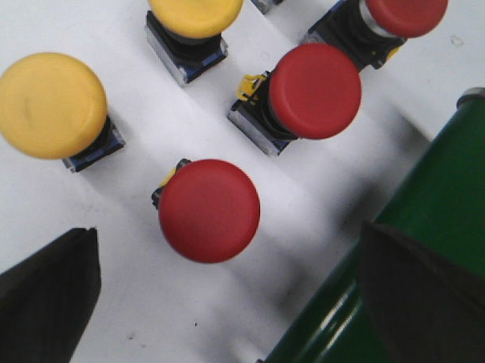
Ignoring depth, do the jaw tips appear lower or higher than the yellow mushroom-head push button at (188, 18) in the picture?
lower
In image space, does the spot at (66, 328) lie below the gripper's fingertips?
yes
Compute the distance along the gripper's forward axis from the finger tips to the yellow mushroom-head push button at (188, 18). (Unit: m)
0.064
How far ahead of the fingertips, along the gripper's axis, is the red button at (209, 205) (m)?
0.035
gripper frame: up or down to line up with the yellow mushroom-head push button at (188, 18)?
up
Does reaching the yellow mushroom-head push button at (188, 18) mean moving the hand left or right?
left
